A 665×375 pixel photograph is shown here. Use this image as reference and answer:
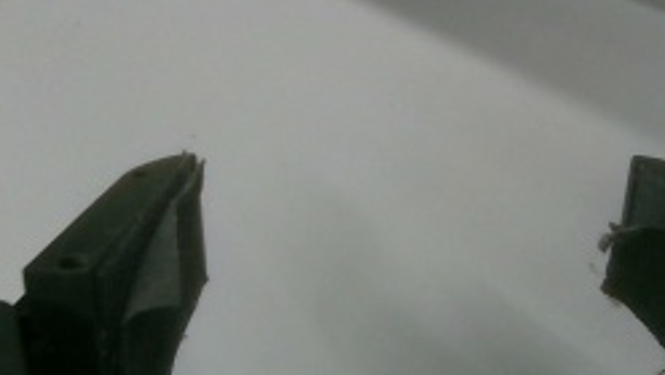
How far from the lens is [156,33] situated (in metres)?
0.22

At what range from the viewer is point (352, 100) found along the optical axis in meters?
0.18

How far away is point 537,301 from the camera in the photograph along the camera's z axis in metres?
0.14

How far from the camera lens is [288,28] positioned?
207mm

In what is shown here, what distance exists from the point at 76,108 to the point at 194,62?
0.04 meters

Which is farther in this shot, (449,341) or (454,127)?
(454,127)

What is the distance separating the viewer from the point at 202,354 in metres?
0.14

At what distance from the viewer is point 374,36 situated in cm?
19.6

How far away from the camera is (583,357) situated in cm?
12.7

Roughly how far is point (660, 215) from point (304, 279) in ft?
0.29

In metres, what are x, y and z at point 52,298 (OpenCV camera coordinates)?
(-0.031, 0.012, 0.066)

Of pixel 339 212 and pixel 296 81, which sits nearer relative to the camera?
pixel 339 212

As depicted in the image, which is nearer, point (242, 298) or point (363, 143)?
point (242, 298)

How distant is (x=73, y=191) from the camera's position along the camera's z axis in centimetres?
18.1

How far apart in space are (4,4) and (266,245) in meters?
0.18

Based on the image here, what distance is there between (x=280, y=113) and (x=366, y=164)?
35mm

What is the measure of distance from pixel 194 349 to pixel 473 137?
0.304ft

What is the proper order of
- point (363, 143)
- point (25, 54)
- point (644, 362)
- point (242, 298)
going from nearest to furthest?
point (644, 362) → point (242, 298) → point (363, 143) → point (25, 54)

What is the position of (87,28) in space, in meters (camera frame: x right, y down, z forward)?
(-0.096, -0.063, 0.228)

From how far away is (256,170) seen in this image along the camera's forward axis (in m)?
0.17

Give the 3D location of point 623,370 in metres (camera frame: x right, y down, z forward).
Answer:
(0.062, 0.039, 0.124)

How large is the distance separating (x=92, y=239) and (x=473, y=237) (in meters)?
0.10

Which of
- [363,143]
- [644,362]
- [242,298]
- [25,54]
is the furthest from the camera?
[25,54]
